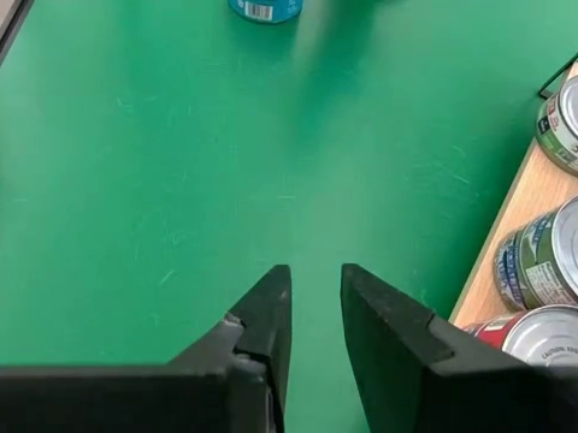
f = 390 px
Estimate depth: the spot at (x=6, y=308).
28.0 cm
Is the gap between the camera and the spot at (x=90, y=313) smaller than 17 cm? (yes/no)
No
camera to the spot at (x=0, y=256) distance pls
29.3 cm
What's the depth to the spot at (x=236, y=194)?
33.6 cm
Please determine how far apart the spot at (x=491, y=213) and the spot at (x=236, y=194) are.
23.0 cm
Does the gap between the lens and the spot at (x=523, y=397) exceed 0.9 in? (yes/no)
Yes
